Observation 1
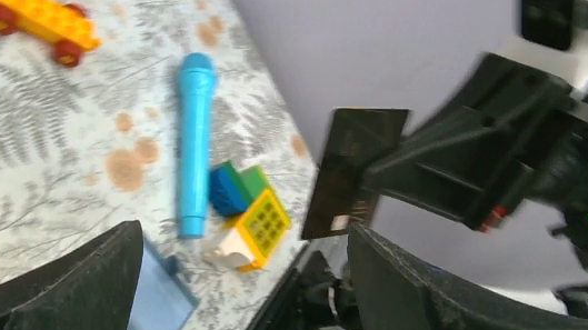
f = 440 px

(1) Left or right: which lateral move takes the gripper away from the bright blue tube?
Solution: Right.
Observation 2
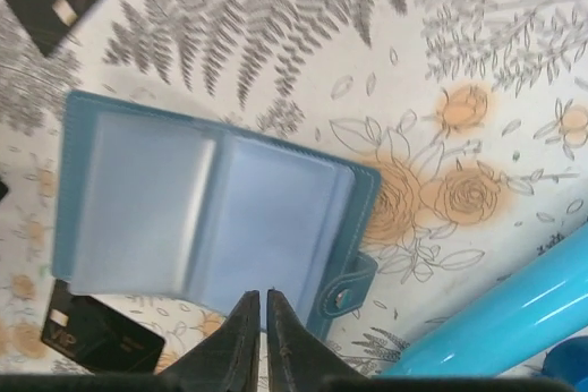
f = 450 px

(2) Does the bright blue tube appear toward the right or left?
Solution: Right.
